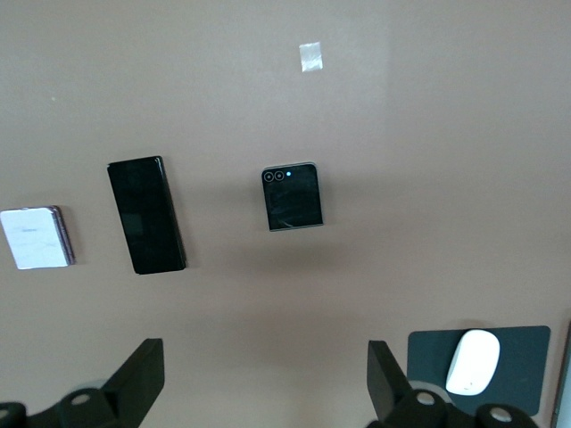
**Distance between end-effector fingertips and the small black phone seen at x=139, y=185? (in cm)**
35.7 centimeters from the fingertips.

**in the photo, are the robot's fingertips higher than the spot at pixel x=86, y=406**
Yes.

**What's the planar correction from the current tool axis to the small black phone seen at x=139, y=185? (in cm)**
Move the gripper 18.5 centimeters left and 8.0 centimeters up.

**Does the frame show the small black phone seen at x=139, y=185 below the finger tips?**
No.

